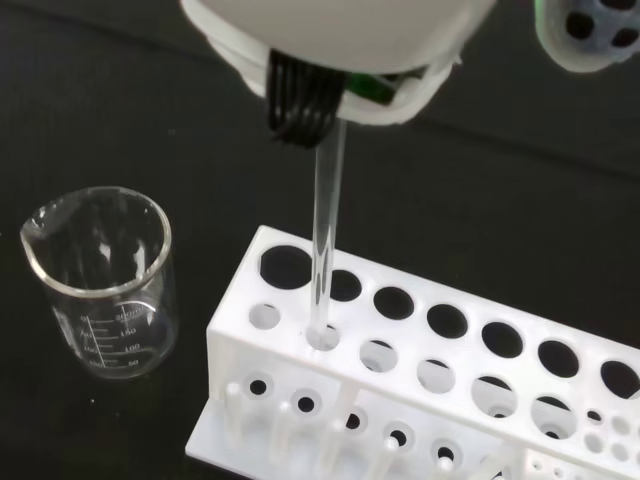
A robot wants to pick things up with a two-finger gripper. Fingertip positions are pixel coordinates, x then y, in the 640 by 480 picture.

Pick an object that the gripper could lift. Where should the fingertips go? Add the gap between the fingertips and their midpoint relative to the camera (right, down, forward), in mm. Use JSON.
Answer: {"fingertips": [[16, 294], [191, 249]], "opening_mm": 90, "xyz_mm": [-115, 16, 330]}

